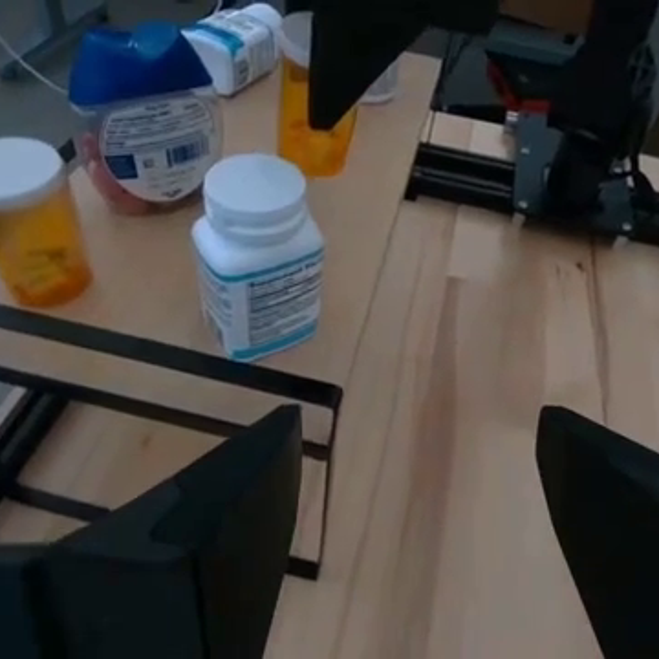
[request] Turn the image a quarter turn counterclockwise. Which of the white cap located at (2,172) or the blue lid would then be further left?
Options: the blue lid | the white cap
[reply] the blue lid
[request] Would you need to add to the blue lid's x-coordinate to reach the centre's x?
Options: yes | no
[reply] yes
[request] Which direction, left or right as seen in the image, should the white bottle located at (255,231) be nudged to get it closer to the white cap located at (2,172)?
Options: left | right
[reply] left
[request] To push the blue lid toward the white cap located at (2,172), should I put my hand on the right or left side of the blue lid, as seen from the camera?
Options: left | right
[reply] right
